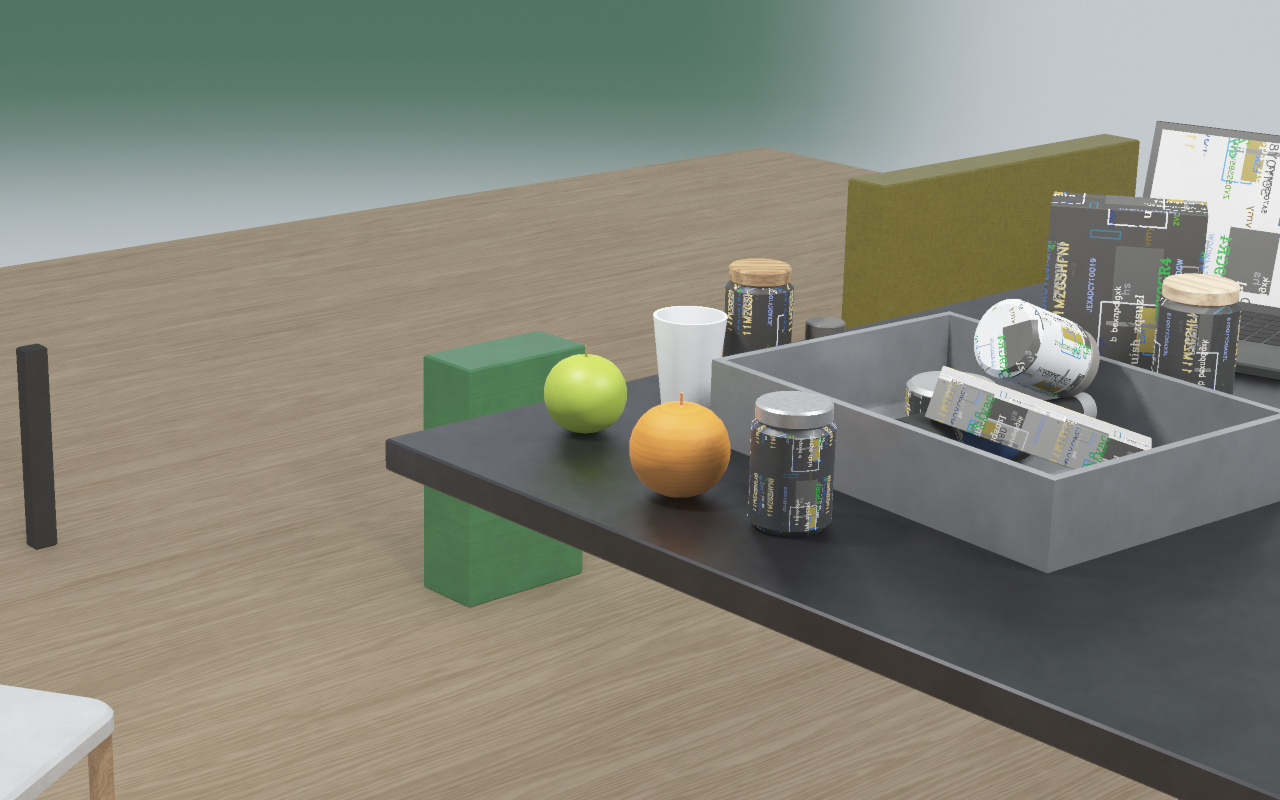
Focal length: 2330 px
From where this photo was taken, how far away is the box at (1028,422), in metres?
1.92 meters.
From the viewpoint of this shot, is the cup at (688,351) under 3.2 meters away? Reply YES or NO.
YES.
Using depth, how far is the cup at (688,351) from the box at (1028,422), in metres?
0.34 meters.
Tell me how far into the scene the jar at (1036,349) sits, measured from the camera. Use metres.
1.98 meters.
Estimate depth: the surface at (782,388). Use metres.
1.99 meters.
Checking: how far is the surface at (739,463) from my camera right now, in metres?
2.02 meters.
How far apart, point to point, are the jar at (1036,349) and the surface at (2,586), in metres?
2.71 meters.
I need to know which of the surface at (921,402) and the surface at (876,316) is farther from the camera.
The surface at (876,316).
